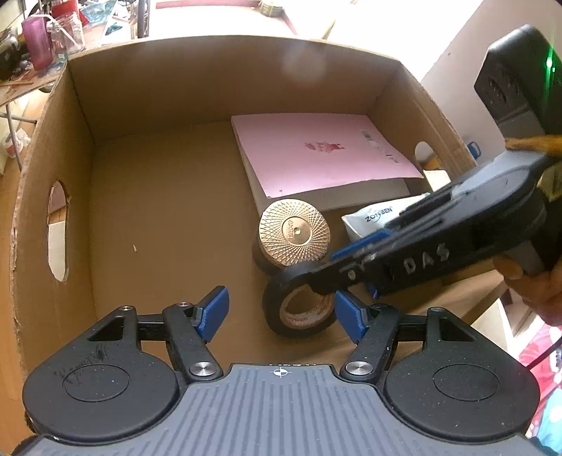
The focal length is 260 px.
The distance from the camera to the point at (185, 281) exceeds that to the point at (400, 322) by 10.8 centimetres.
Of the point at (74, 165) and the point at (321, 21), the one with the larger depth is the point at (321, 21).
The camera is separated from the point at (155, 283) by 19.3 centimetres.
